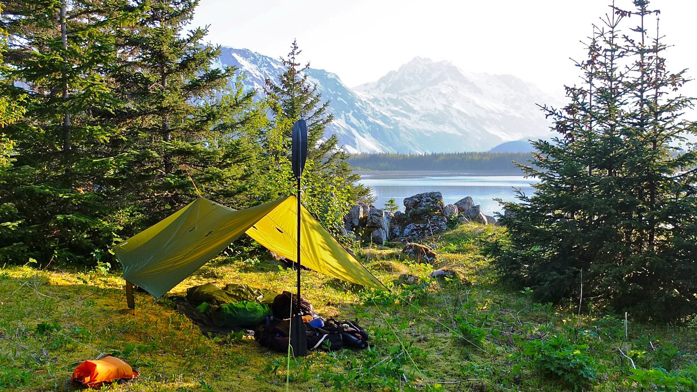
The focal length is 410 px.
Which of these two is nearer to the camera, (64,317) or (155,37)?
(64,317)

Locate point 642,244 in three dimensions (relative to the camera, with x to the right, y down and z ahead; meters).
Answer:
(4.55, 0.76, 6.39)

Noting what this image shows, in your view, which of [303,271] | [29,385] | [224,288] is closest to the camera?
[29,385]

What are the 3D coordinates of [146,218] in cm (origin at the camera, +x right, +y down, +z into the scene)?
(-397, 45, 809)

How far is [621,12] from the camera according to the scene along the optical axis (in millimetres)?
8805

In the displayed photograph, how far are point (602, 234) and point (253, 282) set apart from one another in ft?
19.8

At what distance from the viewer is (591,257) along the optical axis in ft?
22.9

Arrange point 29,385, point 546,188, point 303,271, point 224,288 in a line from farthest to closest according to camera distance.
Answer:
point 303,271
point 546,188
point 224,288
point 29,385

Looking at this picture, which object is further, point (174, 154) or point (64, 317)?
point (174, 154)

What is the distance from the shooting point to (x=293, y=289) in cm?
757

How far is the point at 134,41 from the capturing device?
26.0 ft

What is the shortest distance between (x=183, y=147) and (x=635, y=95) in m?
8.15

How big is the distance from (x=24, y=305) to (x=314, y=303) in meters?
3.93

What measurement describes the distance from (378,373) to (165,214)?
235 inches

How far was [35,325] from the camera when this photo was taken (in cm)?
477

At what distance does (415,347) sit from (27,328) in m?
4.38

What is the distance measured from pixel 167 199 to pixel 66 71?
9.32ft

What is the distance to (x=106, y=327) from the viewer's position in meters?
4.92

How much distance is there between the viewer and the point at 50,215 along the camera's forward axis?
24.2ft

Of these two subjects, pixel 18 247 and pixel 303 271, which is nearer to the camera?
pixel 18 247

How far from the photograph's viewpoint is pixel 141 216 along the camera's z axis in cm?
779

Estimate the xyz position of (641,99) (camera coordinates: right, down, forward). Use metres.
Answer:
(4.89, -1.61, 6.89)

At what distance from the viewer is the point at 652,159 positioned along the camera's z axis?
610 centimetres
